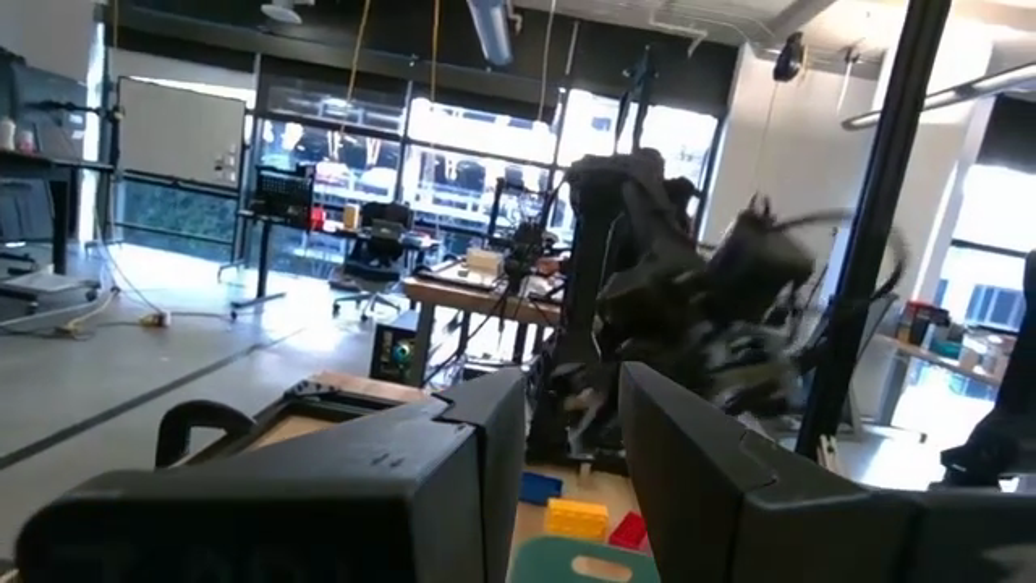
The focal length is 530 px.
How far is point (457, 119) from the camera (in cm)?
451.4
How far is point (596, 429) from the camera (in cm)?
42.7
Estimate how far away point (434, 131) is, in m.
4.509
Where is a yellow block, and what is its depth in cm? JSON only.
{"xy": [577, 519], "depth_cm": 55.6}
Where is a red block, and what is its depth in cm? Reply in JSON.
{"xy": [624, 533], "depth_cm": 57.2}
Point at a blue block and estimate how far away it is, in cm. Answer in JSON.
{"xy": [541, 486], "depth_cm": 62.8}
